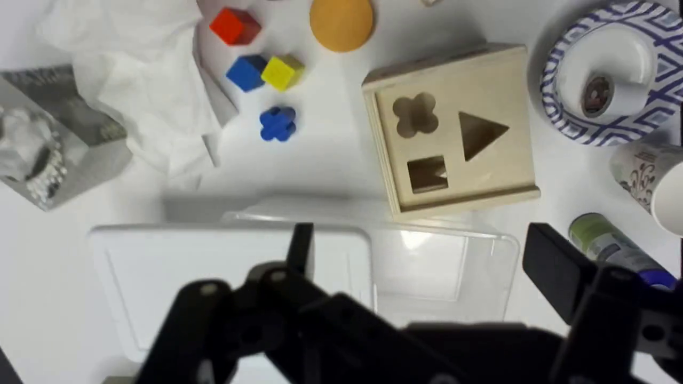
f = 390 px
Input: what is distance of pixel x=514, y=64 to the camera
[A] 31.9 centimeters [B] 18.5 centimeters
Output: [A]
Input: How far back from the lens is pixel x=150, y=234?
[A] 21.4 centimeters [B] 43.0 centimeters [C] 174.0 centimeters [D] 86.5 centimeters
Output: [B]
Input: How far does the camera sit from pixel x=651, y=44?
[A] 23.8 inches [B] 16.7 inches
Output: [B]
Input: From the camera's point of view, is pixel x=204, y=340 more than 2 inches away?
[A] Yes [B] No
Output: [A]
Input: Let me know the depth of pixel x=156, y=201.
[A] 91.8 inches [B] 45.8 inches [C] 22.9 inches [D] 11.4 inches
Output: [C]
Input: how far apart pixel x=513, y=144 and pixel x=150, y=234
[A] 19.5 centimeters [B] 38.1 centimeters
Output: [B]
